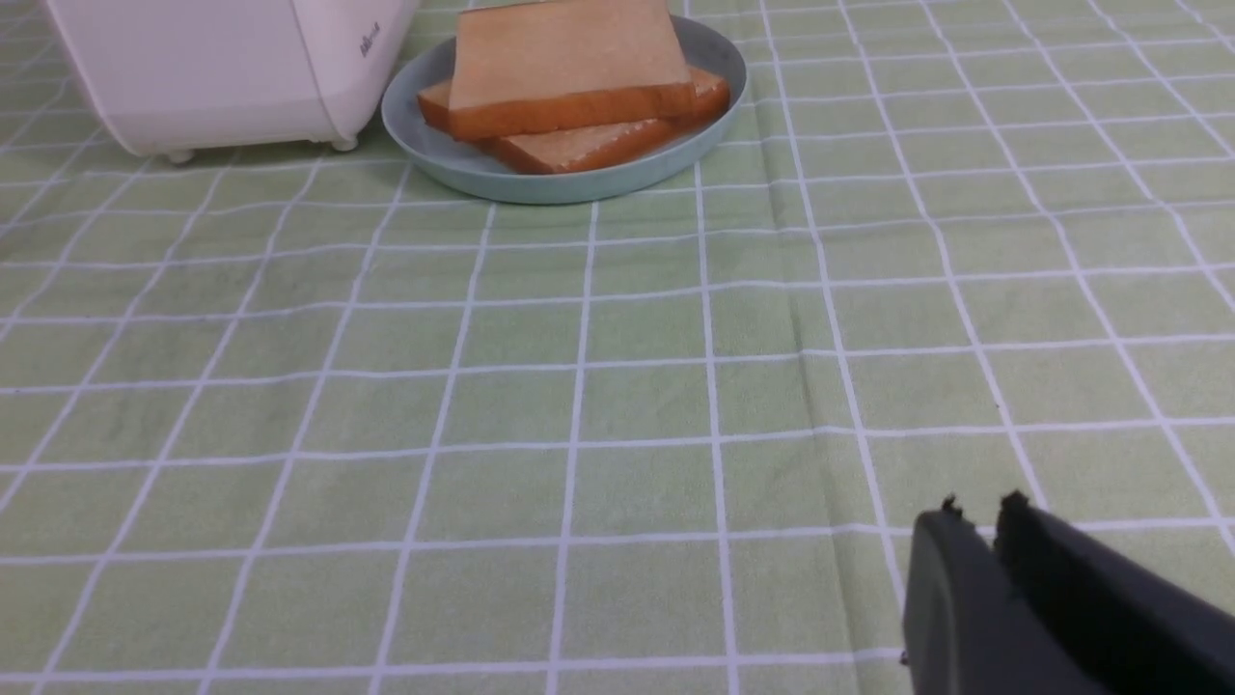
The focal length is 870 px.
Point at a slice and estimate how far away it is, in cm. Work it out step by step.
Position in the image: (567, 64)
Opposite edges: (453, 77), (682, 51)
Apparent size = sqrt((682 - 453)^2 + (77 - 51)^2) = 230 px
Physical size ≈ 11.5 cm
Depth = focal length * physical size / apparent size = 870 * 11.5 / 230 = 43.5 cm
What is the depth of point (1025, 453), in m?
0.279
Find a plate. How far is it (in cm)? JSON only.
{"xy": [448, 160], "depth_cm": 43.5}
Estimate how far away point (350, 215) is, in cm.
41.5
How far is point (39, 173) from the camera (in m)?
0.470
